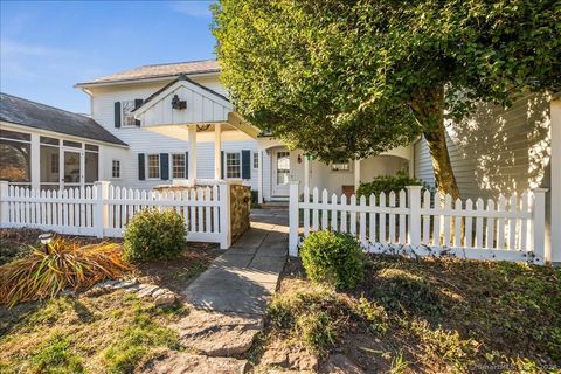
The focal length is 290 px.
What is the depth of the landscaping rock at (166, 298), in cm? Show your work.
Opposite edges: (151, 297), (177, 297)
Physical span: about 30.2 cm
Apparent span = 177 - 151 = 26 px
Depth = focal length * physical span / apparent span = 290 * 30.2 / 26 = 336.8 cm
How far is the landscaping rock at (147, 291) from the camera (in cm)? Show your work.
Opposite edges: (137, 296), (159, 286)
Physical span: about 29.5 cm
Apparent span = sqrt((159 - 137)^2 + (296 - 286)^2) = 24 px
Depth = focal length * physical span / apparent span = 290 * 29.5 / 24 = 356.5 cm
